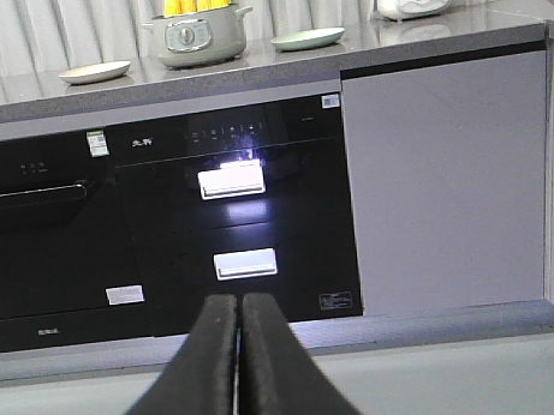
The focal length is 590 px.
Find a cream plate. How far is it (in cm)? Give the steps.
Pixel: (316, 37)
Edge pixels: (273, 43), (341, 35)
Size in pixels = sqrt((341 - 273)**2 + (43 - 35)**2) = 68 px
Actual size ~ 17.4 cm
Distance = focal length * actual size / size in pixels = 590 * 17.4 / 68 = 151.0 cm
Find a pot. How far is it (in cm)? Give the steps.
Pixel: (198, 37)
Edge pixels: (154, 44), (243, 29)
Size in pixels = sqrt((243 - 154)**2 + (44 - 29)**2) = 90 px
Actual size ~ 23.4 cm
Distance = focal length * actual size / size in pixels = 590 * 23.4 / 90 = 153.4 cm
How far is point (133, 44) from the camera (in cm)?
203.3
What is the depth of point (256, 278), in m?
1.606
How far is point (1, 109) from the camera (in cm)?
146.8
